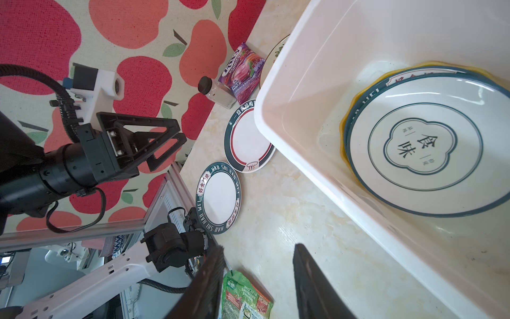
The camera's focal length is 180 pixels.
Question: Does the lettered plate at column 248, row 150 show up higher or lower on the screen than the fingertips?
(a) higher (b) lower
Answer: (a) higher

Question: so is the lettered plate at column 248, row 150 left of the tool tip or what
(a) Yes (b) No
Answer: (a) Yes

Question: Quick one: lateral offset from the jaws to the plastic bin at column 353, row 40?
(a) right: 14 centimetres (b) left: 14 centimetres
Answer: (a) right: 14 centimetres

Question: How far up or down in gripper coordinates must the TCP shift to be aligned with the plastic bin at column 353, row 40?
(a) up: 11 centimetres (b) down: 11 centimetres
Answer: (a) up: 11 centimetres

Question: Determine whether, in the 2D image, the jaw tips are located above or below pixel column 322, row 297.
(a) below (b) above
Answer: (b) above

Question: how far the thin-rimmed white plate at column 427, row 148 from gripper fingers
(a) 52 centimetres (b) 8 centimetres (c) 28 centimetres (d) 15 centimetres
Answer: (c) 28 centimetres

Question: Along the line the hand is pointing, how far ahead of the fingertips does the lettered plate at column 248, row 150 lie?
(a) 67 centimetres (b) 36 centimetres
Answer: (b) 36 centimetres

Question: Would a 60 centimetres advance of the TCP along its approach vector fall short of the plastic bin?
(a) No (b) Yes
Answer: (a) No

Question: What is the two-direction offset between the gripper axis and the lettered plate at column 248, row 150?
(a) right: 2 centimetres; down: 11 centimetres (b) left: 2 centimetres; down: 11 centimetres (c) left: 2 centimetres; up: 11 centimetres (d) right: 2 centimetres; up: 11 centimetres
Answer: (b) left: 2 centimetres; down: 11 centimetres

